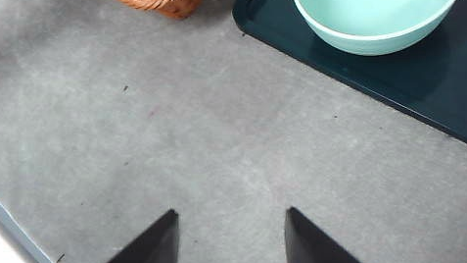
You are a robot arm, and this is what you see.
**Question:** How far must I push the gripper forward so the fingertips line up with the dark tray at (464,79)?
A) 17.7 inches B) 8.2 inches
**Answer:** B

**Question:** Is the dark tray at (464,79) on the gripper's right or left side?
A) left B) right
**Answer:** B

